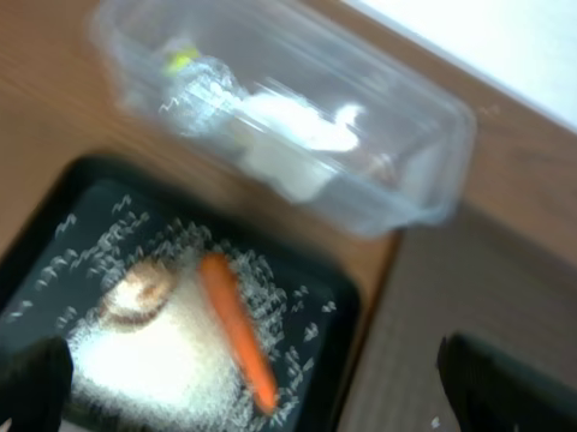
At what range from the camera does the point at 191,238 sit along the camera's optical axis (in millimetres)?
346

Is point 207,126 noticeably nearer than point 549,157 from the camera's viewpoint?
Yes

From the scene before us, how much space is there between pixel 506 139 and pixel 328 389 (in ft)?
1.316

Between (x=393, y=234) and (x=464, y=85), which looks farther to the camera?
(x=464, y=85)

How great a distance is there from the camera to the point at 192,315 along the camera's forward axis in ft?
1.058

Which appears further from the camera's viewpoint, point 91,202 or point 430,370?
point 430,370

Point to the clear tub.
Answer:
(398, 180)

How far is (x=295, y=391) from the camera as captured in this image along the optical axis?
1.091 feet

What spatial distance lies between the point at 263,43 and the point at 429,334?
333mm

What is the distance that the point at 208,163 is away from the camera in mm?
378

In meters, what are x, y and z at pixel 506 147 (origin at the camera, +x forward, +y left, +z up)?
(0.526, -0.280, 0.089)

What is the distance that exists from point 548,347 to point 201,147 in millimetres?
423

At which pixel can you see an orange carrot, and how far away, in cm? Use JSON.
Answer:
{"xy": [235, 318], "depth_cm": 31.3}

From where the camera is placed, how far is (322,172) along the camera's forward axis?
324 millimetres

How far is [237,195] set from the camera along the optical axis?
1.240 ft

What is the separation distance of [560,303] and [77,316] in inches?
19.81

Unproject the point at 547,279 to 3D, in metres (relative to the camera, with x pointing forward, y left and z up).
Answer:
(0.470, -0.295, -0.072)

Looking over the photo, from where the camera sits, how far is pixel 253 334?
1.039ft

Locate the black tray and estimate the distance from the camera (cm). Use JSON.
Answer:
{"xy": [25, 288], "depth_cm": 28.7}

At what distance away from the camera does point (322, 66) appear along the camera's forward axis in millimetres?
389
